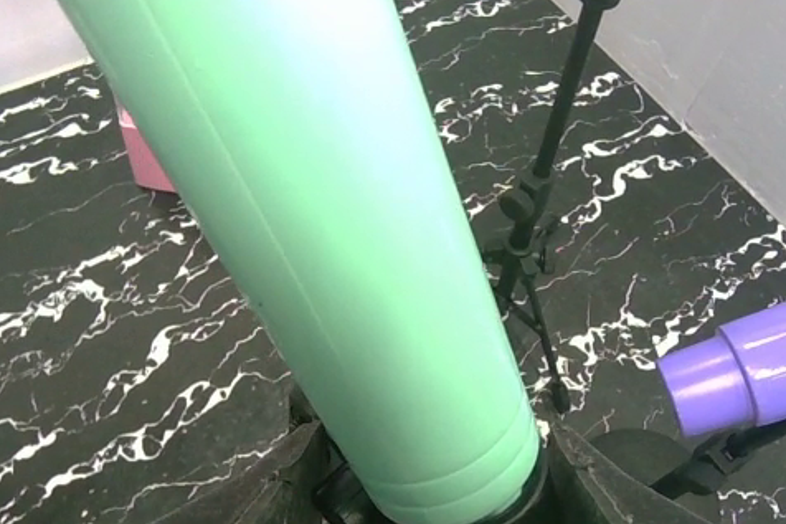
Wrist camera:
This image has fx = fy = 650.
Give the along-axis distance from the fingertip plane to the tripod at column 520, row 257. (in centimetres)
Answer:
around 26.7 centimetres
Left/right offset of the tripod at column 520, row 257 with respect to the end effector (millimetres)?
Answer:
right 55 millimetres
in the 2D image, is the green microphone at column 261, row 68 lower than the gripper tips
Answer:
no
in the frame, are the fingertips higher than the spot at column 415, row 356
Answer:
no
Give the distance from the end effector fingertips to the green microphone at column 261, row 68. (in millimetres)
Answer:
around 91 millimetres
